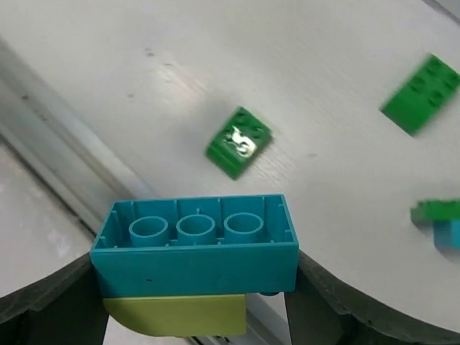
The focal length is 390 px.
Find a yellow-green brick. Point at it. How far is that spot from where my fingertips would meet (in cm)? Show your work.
Where the fingertips would meet: at (197, 255), depth ≈ 14.9 cm
Yellow-green brick: at (175, 314), depth ≈ 12.8 cm
Forward = object depth − fingertip depth = 12.8 − 14.9 = -2.1 cm
Right of the fingertips ≈ -0.7 cm
Down from the fingertips ≈ 1.7 cm
Straight-line distance = √(forward² + right² + down²) = √((-2.1)² + (-0.7)² + 1.7²) = 2.8 cm
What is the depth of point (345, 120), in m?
0.300
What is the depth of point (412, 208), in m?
0.286
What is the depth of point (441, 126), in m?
0.288
